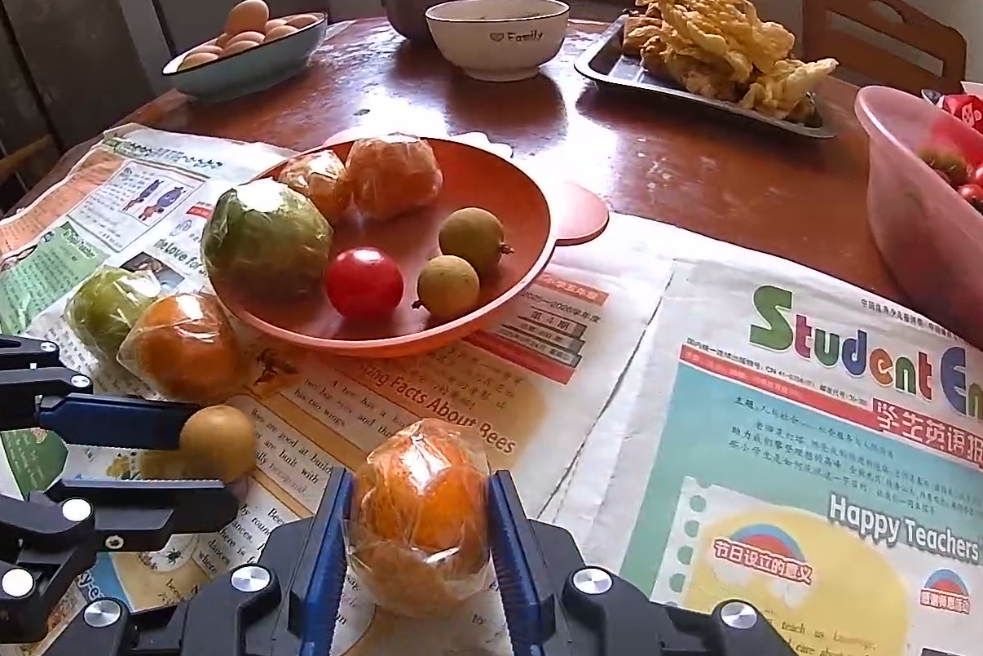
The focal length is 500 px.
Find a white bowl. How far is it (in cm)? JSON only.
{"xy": [500, 39], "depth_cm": 29.8}
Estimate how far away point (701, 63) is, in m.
0.284
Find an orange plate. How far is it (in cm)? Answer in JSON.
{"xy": [540, 219], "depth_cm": 18.4}
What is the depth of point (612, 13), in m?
0.884
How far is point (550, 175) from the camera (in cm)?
24.6
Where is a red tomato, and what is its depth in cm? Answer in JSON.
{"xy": [364, 281], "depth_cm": 17.3}
